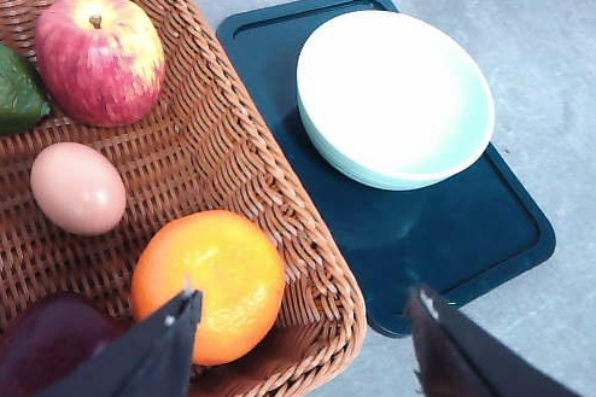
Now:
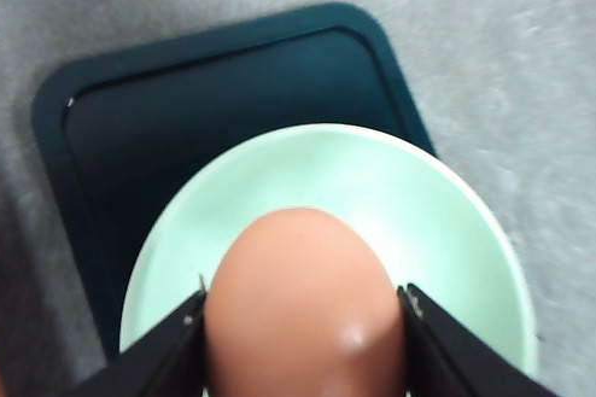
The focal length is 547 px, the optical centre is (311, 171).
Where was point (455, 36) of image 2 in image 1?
[429, 5]
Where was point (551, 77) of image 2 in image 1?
[489, 25]
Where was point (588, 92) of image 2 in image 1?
[512, 32]
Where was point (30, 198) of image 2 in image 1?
hidden
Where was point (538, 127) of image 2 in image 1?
[486, 48]
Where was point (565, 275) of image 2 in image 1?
[516, 121]
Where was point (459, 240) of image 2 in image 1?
[448, 69]
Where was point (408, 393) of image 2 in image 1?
on the gripper
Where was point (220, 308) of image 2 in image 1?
moved
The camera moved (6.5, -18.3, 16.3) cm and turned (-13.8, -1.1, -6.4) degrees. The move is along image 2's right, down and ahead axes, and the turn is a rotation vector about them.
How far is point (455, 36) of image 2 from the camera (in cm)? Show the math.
Match in image 1: (429, 5)
Lens distortion: small
Corrected for the turn = (429, 5) rotated by (13.8, 1.1, 6.4) degrees = (481, -137)
Parallax in y = -137 - 36 = -173 px
Pixels from centre = -137 - 171 = -308 px
Depth = (focal length * move down - pixels from centre * move ahead) / parallax = (547 * (-18.3) - (-308) * 16.3) / (-173) = (-10010.1 - (-5020.4)) / (-173) = -4989.7 / (-173) = 28.8 cm
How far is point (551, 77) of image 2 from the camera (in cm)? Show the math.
Match in image 1: (489, 25)
Lens distortion: small
Corrected for the turn = (489, 25) rotated by (13.8, 1.1, 6.4) degrees = (543, -106)
Parallax in y = -106 - 77 = -183 px
Pixels from centre = -106 - 171 = -277 px
Depth = (focal length * move down - pixels from centre * move ahead) / parallax = (547 * (-18.3) - (-277) * 16.3) / (-183) = (-10010.1 - (-4515.1)) / (-183) = -5495 / (-183) = 30.0 cm
